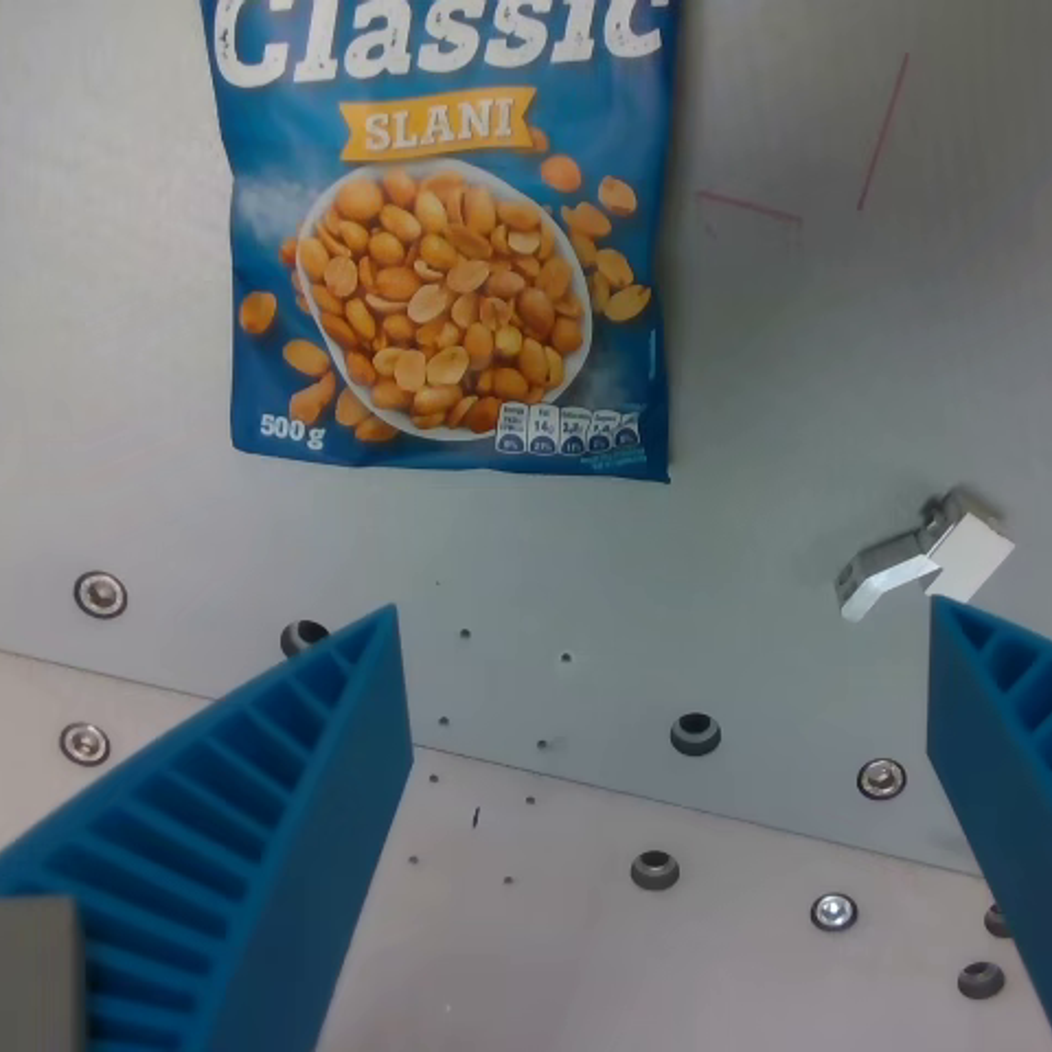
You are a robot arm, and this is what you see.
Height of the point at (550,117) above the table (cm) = 4.1
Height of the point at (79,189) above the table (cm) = 0.0
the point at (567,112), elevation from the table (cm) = 4.1
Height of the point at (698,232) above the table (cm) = 0.0
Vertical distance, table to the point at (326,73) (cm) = 3.1
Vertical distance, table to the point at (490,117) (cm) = 3.8
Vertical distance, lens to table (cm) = 41.3
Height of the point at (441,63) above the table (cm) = 3.6
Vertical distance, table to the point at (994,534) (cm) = 2.3
